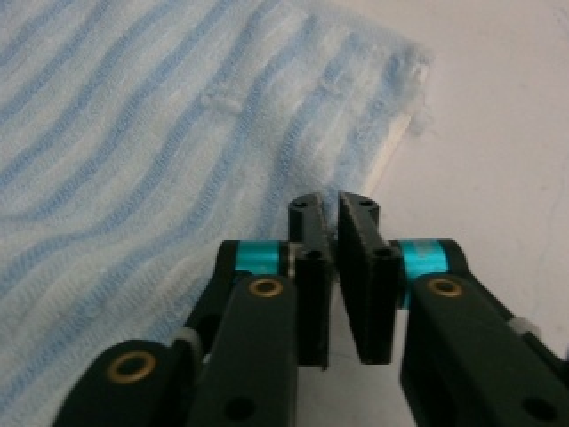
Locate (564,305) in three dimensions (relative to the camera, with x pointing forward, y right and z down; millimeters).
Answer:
(111, 82, 27)

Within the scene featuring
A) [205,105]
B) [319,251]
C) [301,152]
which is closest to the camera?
[319,251]

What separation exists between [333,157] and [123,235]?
0.07 metres

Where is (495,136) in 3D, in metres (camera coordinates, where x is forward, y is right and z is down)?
(0.136, 0.075, -0.028)

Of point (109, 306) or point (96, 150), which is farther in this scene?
point (96, 150)

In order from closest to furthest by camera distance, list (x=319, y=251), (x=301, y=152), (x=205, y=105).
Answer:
(x=319, y=251)
(x=301, y=152)
(x=205, y=105)

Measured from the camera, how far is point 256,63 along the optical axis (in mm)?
140

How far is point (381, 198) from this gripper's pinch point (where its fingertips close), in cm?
2.7

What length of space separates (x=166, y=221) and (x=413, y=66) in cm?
10.9

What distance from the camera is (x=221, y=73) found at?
14.0 cm

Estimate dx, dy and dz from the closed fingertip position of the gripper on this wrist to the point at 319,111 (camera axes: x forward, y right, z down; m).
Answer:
(0.019, 0.002, -0.043)

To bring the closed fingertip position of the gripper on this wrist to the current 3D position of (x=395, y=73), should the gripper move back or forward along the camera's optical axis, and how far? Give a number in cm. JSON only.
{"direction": "forward", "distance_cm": 3.2}

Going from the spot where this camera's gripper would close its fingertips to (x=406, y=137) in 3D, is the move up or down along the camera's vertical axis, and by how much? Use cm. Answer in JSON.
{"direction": "up", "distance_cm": 3.5}

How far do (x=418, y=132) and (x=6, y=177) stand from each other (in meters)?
0.13

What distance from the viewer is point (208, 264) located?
0.312 feet

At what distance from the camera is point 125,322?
0.09m

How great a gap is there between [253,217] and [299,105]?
0.05 meters

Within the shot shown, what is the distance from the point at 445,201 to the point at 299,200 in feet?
0.18

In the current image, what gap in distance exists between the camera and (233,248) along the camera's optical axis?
0.267ft

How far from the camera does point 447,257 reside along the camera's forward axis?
0.08 meters

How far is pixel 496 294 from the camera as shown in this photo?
0.366 feet

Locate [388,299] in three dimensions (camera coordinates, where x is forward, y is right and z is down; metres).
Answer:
(0.074, 0.020, 0.017)

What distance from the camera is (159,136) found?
11.9 cm

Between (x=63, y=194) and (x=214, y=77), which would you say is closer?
(x=63, y=194)

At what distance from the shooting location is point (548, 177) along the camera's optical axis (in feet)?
0.43

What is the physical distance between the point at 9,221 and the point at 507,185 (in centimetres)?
15.4
